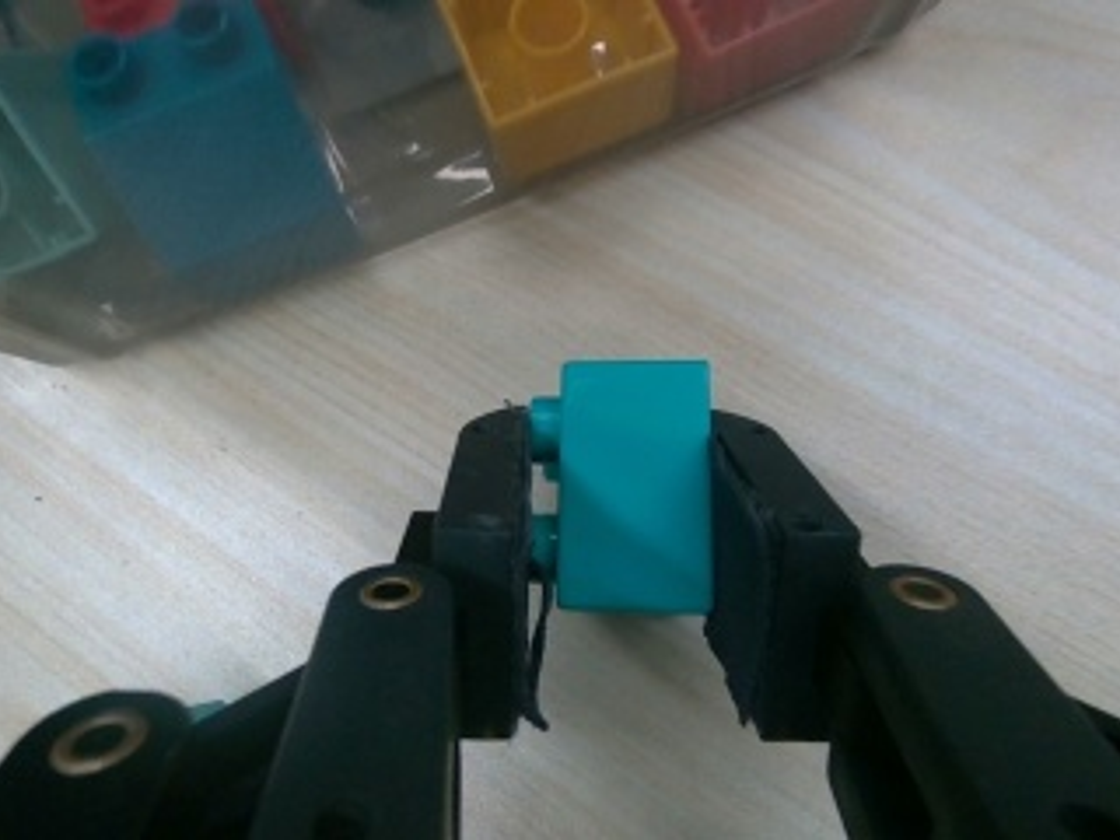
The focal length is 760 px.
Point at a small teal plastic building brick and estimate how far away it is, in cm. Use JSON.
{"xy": [621, 432], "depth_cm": 9.8}
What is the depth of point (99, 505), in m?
0.14
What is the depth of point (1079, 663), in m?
0.12
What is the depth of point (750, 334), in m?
0.13
